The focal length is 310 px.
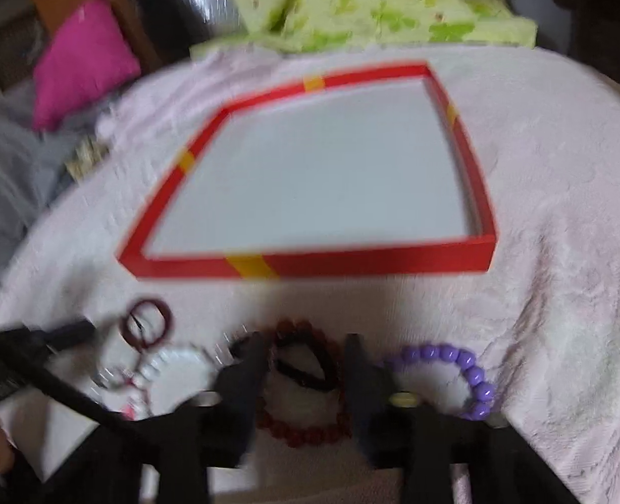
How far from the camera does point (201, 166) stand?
12.58 inches

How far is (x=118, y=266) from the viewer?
0.876 ft

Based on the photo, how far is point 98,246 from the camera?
0.305 metres

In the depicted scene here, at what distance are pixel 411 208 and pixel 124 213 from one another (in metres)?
0.326

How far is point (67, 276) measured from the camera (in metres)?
0.290

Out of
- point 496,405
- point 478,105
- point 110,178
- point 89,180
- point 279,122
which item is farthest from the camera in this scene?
point 89,180

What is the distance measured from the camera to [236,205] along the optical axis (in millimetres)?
250

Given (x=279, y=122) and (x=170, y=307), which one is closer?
(x=170, y=307)

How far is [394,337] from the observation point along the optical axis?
148 millimetres

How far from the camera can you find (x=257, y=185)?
25.9 centimetres

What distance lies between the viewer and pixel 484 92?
280mm

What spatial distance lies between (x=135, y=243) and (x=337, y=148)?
0.634 ft

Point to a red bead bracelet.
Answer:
(296,433)

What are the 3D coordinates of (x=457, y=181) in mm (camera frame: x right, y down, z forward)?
(104, -50, 198)

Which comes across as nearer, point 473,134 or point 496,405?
point 496,405

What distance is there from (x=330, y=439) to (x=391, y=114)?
27.3cm

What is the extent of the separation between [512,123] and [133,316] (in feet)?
1.239

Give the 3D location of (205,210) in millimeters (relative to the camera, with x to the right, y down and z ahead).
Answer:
(-92, -37, 260)
